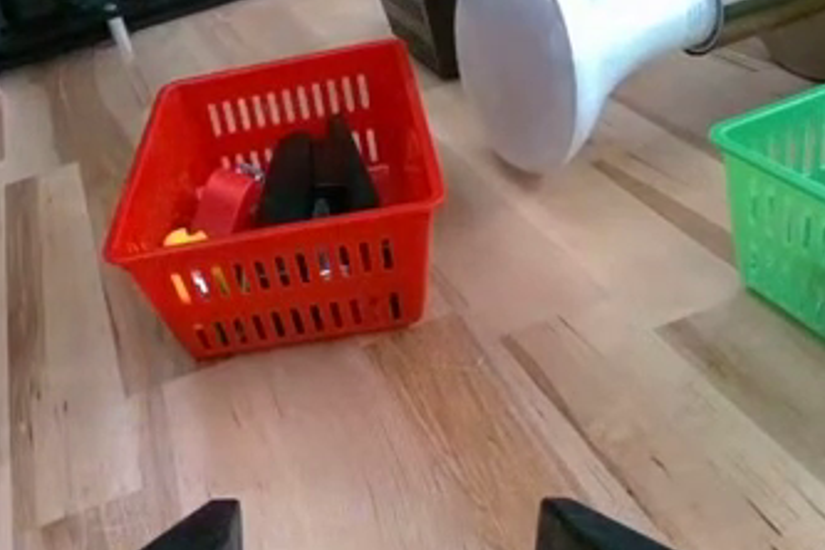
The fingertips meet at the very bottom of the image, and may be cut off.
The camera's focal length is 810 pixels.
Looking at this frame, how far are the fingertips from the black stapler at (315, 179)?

Roughly 0.254 metres.

